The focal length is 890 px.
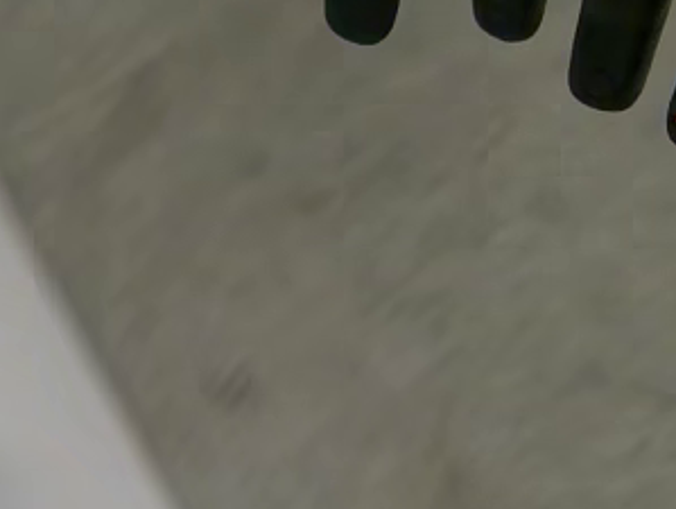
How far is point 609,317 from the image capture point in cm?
51.8

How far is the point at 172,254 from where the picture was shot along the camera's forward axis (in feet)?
1.808

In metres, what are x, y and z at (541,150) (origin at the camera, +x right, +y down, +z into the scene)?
(0.119, -0.060, 0.530)

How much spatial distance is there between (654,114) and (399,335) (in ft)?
0.640

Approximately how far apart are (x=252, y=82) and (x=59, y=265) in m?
0.164

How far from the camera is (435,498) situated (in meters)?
0.521

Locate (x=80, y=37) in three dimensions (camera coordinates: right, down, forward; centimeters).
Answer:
(-16.0, -13.4, 56.9)

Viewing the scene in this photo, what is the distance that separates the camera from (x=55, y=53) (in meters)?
0.570

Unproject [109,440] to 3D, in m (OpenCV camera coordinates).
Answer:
(-0.130, 0.106, 0.501)

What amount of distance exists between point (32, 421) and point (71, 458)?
29mm

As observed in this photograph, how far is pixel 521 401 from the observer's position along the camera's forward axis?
0.519 metres

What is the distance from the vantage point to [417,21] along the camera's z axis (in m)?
0.545

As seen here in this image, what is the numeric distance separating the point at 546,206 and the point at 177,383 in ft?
0.805

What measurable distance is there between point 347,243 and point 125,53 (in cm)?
18.2

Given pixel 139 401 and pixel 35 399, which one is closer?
pixel 35 399

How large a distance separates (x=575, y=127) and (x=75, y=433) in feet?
1.084

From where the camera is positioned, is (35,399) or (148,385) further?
(148,385)

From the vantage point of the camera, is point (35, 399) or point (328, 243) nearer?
point (35, 399)

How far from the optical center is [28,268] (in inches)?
21.38

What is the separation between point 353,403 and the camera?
0.531 m

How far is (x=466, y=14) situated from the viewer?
0.541 meters
